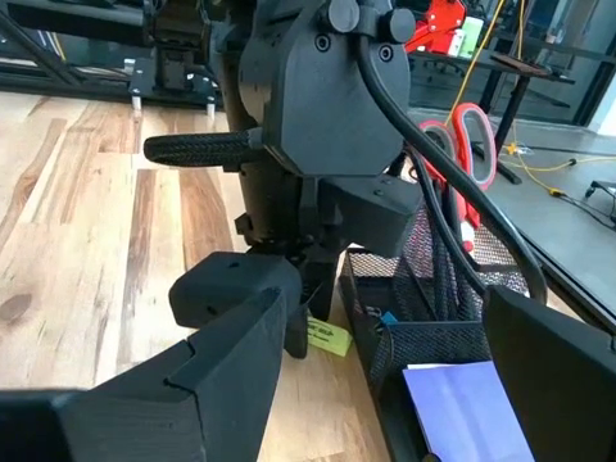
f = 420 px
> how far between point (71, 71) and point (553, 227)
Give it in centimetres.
Approx. 267.5 centimetres
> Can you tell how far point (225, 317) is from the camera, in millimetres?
Approx. 87 millimetres
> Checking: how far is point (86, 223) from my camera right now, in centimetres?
Approx. 39.5 centimetres
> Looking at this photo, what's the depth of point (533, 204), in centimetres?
Approx. 274.0 centimetres
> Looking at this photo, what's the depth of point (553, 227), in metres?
Approx. 2.494 metres
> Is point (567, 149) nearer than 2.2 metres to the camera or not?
No
